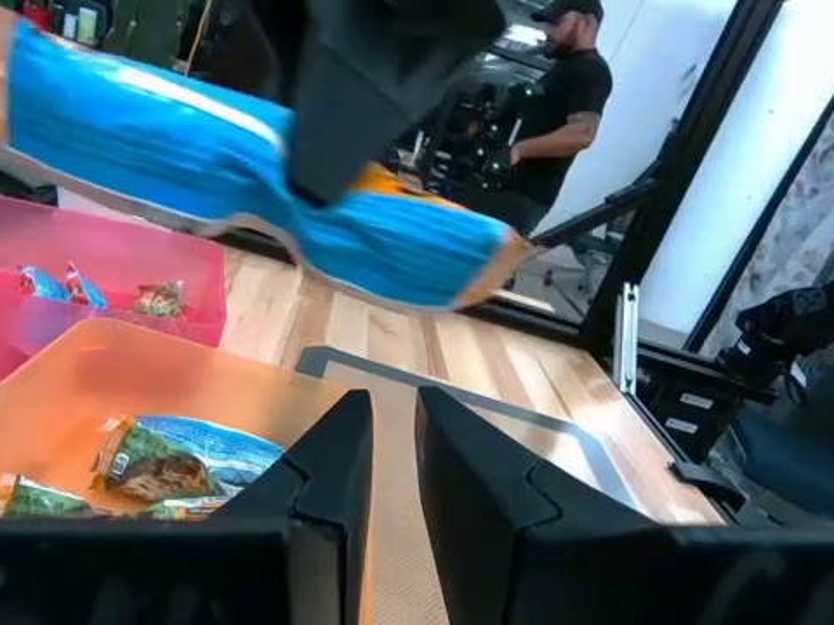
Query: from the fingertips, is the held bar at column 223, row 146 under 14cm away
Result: yes
